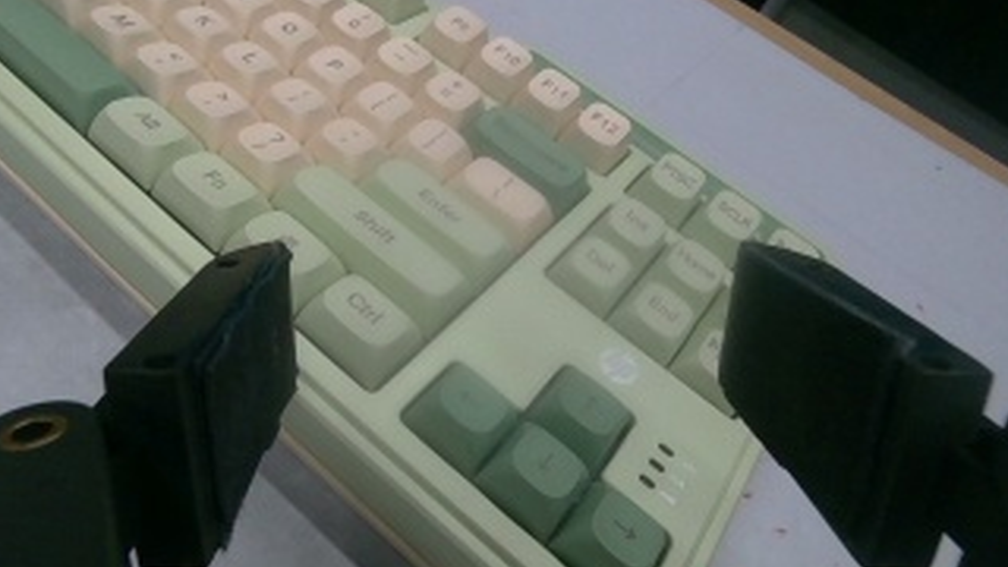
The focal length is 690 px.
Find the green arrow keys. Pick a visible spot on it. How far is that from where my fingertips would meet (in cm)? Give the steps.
Where the fingertips would meet: at (509, 307), depth ≈ 11.2 cm
Green arrow keys: at (546, 458), depth ≈ 13.5 cm
Ahead = object depth − fingertip depth = 13.5 − 11.2 = 2.3 cm
Right of the fingertips ≈ 0.9 cm
Down from the fingertips ≈ 3.1 cm
Straight-line distance = √(ahead² + right² + down²) = √(2.3² + 0.9² + 3.1²) = 4.0 cm
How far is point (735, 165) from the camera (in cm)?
29.5
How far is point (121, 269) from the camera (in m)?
0.156
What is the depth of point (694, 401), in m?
0.162
